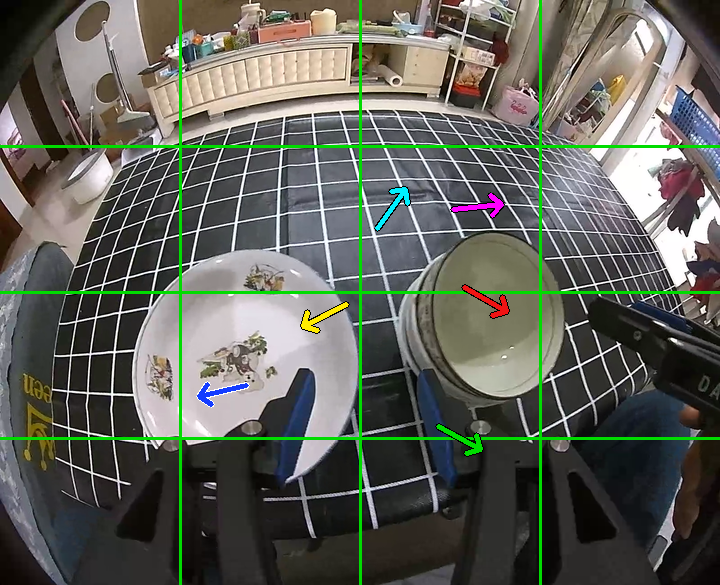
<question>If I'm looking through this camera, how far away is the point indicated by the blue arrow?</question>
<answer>about 7.3 inches</answer>
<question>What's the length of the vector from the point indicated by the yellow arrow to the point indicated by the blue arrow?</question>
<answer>about 4.2 inches</answer>
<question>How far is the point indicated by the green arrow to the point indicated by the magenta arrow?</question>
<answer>about 13.6 inches</answer>
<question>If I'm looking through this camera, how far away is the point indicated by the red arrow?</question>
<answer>about 7.2 inches</answer>
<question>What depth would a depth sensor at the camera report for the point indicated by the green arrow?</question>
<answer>about 2.6 inches</answer>
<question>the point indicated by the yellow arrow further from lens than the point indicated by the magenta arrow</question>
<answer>no</answer>
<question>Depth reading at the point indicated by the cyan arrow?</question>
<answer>about 12.4 inches</answer>
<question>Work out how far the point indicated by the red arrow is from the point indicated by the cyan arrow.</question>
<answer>about 7.9 inches</answer>
